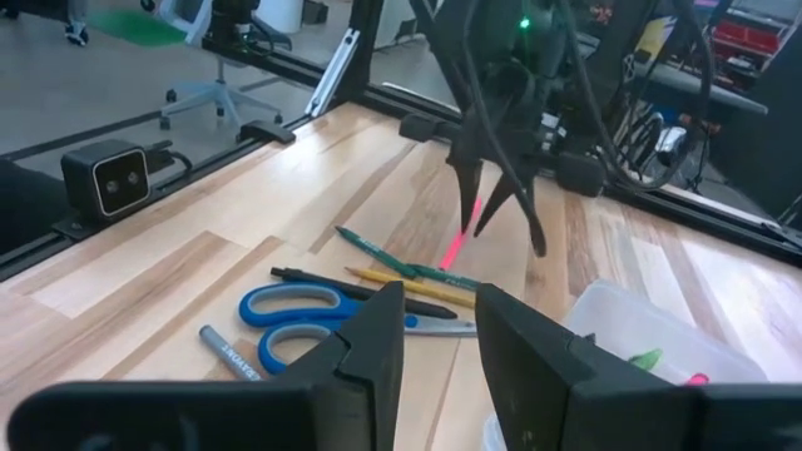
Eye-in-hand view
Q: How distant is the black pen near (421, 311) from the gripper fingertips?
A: Distance is 206 millimeters.
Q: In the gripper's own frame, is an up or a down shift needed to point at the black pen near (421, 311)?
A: It's down in the gripper's frame.
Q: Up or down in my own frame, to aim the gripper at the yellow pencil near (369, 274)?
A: The gripper should go down.
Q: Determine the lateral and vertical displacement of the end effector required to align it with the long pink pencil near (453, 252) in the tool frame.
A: It's 38 millimeters right and 106 millimeters down.
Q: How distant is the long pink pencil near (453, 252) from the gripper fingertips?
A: Distance is 289 millimeters.
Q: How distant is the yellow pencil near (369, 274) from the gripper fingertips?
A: Distance is 227 millimeters.
